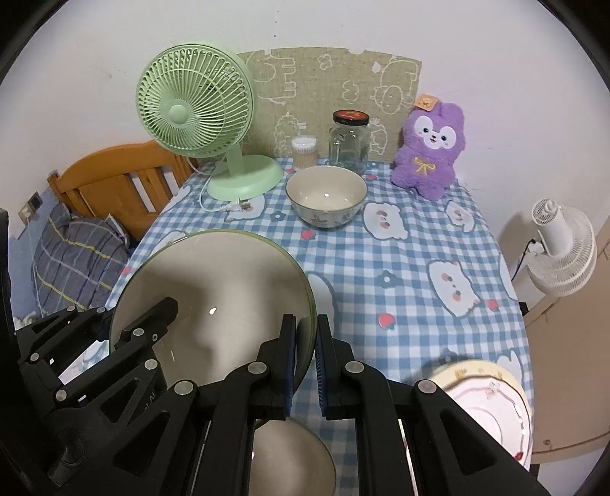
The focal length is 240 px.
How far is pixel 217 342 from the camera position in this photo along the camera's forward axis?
0.513 feet

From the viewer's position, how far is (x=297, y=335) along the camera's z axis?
0.113m

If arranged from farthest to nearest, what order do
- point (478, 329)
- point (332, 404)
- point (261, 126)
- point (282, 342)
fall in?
point (261, 126)
point (478, 329)
point (282, 342)
point (332, 404)

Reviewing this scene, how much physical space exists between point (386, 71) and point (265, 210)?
0.389 metres

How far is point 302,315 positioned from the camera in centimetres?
11.7

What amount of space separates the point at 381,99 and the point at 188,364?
550 millimetres

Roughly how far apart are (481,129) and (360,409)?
633 millimetres

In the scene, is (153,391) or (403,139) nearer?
(153,391)

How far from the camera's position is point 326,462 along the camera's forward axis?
12.1 centimetres

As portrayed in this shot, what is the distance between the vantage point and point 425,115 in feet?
1.163

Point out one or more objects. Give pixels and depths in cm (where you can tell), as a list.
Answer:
- green desk fan [194, 114]: 26.3 cm
- purple plush toy [430, 149]: 36.9 cm
- white plate [492, 405]
- glass jar [348, 142]

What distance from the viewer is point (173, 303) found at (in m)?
0.145

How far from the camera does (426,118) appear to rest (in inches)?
13.97

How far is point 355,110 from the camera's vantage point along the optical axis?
1.399 feet

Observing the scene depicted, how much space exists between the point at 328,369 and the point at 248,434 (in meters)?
0.037

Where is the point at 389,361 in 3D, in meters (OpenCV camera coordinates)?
(0.101, 0.116, 0.247)

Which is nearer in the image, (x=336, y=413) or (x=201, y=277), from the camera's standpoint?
(x=336, y=413)

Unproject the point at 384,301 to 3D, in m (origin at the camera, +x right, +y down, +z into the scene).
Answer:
(0.109, 0.052, 0.297)
